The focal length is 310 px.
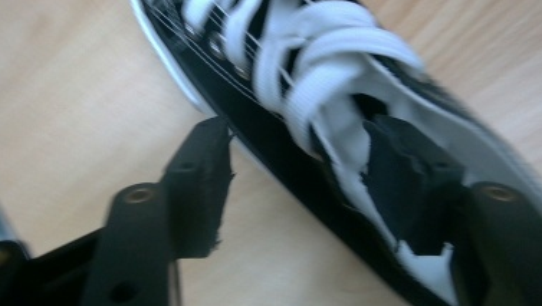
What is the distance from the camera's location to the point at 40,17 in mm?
203

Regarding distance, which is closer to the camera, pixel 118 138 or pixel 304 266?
pixel 304 266

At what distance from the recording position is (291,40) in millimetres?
138

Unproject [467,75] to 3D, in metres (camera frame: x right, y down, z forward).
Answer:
(0.096, -0.038, 0.147)

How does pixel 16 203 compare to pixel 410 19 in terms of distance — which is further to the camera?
pixel 16 203

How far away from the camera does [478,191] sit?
0.237ft

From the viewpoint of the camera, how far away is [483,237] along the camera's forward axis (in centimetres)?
6.3

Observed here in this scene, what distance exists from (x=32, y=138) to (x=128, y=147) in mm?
71

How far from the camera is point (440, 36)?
0.149m

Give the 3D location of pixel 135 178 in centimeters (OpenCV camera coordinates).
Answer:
(-8.0, 1.5, 18.8)

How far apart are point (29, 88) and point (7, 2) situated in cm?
6.0

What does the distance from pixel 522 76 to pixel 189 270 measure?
0.199m

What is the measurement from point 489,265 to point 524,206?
19 millimetres

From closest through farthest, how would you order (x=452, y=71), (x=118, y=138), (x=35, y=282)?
(x=35, y=282) < (x=452, y=71) < (x=118, y=138)

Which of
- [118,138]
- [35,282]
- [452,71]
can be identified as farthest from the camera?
[118,138]

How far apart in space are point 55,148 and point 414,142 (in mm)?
211

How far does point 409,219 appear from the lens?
0.083 metres

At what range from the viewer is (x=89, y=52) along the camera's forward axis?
19.5 centimetres

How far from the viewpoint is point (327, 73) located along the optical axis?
4.70 inches

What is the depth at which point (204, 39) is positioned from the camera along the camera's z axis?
161 millimetres

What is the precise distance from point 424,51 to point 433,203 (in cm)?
10.4

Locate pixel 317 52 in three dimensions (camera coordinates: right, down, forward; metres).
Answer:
(0.018, -0.039, 0.120)

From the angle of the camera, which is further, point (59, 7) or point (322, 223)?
point (59, 7)
